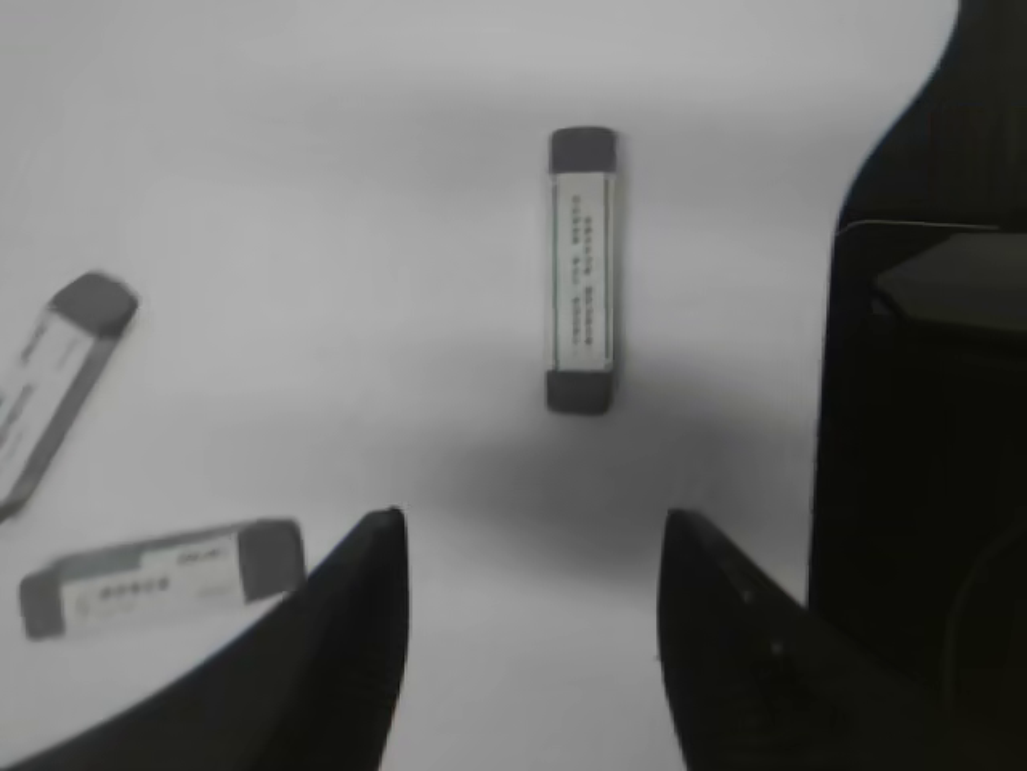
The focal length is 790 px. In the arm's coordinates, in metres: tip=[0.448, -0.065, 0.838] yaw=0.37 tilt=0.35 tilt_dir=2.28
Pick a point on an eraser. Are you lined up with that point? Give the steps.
Eraser: at (581, 272)
Going straight down, the gripper lands at: (558, 481)
Offset right in the image ≈ 0.005 m
Offset up in the image ≈ 0.049 m
Image right, in the arm's axes = (cos(yaw), sin(yaw)) = (cos(0.37), sin(0.37)) = (0.932, 0.362)
Image up, in the arm's axes = (-sin(yaw), cos(yaw)) = (-0.362, 0.932)
Move = offset right · image right + offset up · image up = 0.005 · (0.932, 0.362) + 0.049 · (-0.362, 0.932) = (-0.013, 0.047) m
New position = tip + move = (0.448, -0.065) + (-0.013, 0.047) = (0.435, -0.018) m
Length of the move = √((-0.013)² + 0.047²) = 0.049 m
Lined up (within 0.02 m)? 0.049 ≥ 0.02, so no
